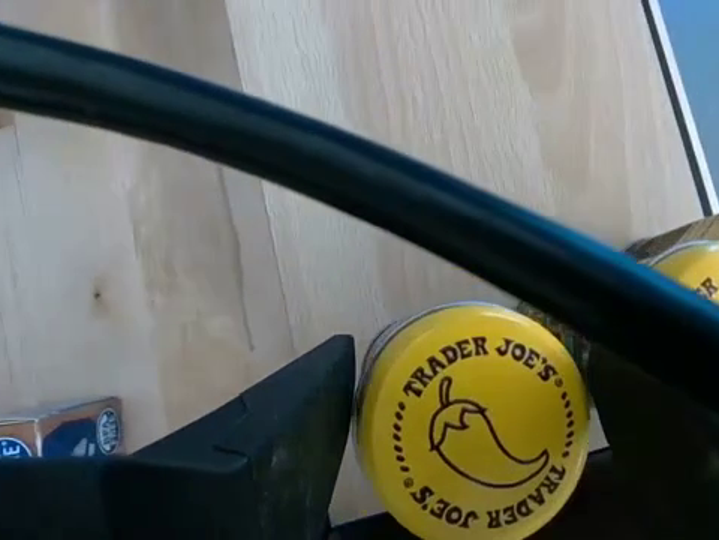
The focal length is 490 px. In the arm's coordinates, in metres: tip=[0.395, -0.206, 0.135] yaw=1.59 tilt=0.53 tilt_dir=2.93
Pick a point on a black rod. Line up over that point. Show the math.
Black rod: pixel (391, 189)
Spot straight below the gripper: (474, 354)
Gap right in the picture ≈ -0.023 m
Gap up in the picture ≈ 0.016 m
Picture right, in the arm's axes = (cos(yaw), sin(yaw)) = (cos(1.59), sin(1.59)) = (-0.019, 1.000)
Picture up, in the arm's axes = (-sin(yaw), cos(yaw)) = (-1.000, -0.019)
Move = gap right · picture right + gap up · picture up = -0.023 · (-0.019, 1.000) + 0.016 · (-1.000, -0.019) = (-0.016, -0.023) m
Goal = tip + move = (0.395, -0.206) + (-0.016, -0.023) = (0.379, -0.229) m
Distance to move = √((-0.016)² + (-0.023)²) = 0.028 m
Lined up before moving (within 0.02 m)? 0.028 ≥ 0.02, so no
